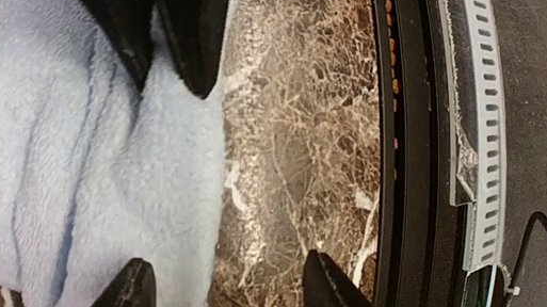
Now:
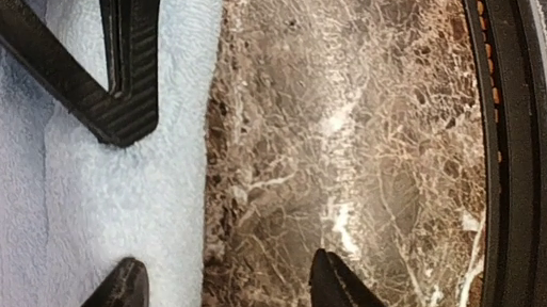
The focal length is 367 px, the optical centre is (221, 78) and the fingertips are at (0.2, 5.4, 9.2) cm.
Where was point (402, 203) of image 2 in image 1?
[294, 169]
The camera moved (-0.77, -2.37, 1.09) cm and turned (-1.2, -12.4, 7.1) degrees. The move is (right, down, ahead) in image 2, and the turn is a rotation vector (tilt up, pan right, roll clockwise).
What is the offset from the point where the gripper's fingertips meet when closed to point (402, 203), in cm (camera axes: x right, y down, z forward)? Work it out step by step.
In image 1: (294, 169)
Lens distortion: too large to triangulate
Depth by eye ~ 14.6 cm
Right of the camera ~ 8.2 cm
Down from the camera ~ 5.6 cm
From the fingertips = (right, down, depth) - fingertips = (8.2, 5.6, 14.6) - (0.2, 5.4, 9.2) = (8.0, 0.2, 5.4) cm
Between the fingers? no
